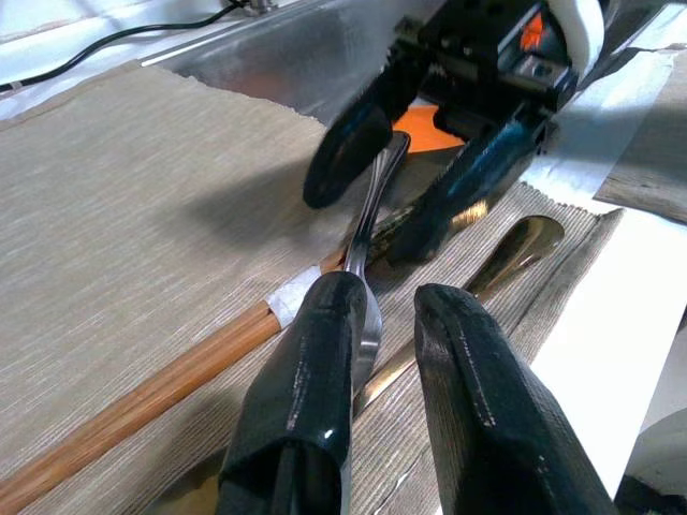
Tell me how far it is between the surface at 543,179 and the surface at 571,313. Tell me briefly. It's about 8.1 cm.
What's the z-distance of the surface at 221,100 from the camera? Tell me briefly. Roughly 30.5 cm from the viewpoint.
The surface at 537,393 — depth? Tell me briefly. Somewhere near 6.4 cm.
Not the pixel distance, the real one: how far is the surface at 656,386 from the surface at 162,269? Tell me briefly. Roughly 18.8 cm in a straight line.
